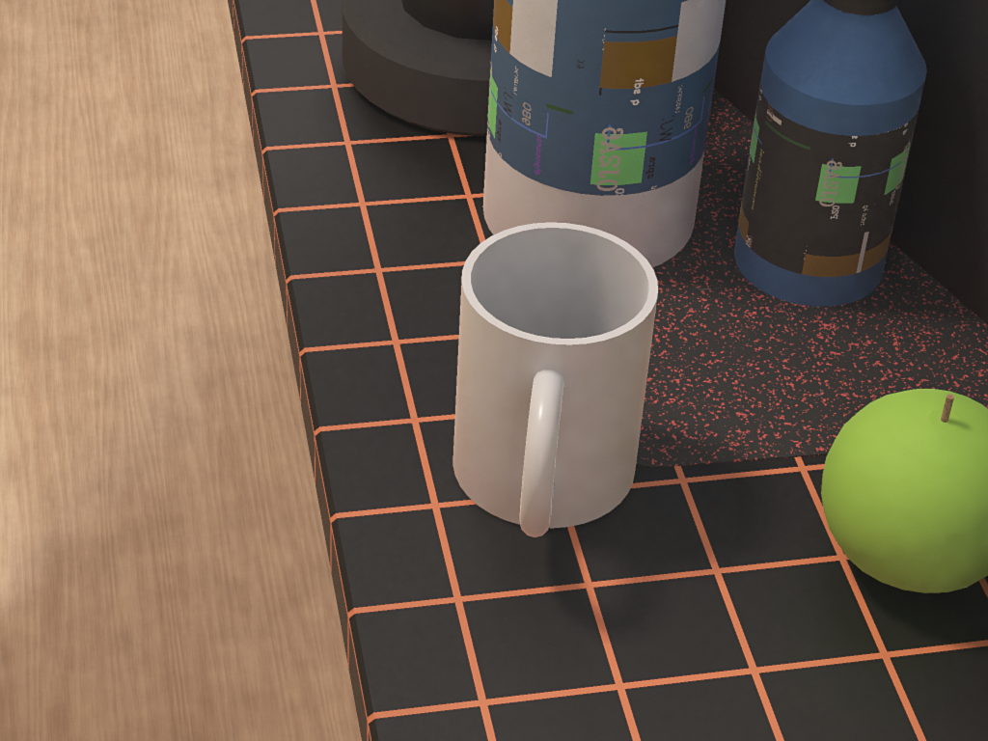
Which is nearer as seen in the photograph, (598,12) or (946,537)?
(946,537)

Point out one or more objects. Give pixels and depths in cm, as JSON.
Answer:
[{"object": "mug", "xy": [552, 373], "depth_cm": 65.8}]

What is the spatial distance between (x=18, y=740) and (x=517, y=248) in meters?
1.142

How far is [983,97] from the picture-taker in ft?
2.514

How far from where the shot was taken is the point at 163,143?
2378 mm

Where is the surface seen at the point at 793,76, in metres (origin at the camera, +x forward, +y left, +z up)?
(0.753, -0.111, 0.108)

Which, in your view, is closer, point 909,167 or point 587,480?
point 587,480

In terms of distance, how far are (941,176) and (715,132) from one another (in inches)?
5.00

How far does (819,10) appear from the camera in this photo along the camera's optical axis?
29.52 inches

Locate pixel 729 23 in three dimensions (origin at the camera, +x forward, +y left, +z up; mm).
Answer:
(898, -104, 153)

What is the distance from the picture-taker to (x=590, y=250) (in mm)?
704

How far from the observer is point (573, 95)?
2.501 feet

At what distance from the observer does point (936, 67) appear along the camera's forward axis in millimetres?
785

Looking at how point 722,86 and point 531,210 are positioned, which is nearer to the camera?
point 531,210

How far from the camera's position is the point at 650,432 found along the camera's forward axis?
2.452 feet

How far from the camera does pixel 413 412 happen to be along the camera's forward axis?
75.0 centimetres

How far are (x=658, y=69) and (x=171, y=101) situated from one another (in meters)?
1.758

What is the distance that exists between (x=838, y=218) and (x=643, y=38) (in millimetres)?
106
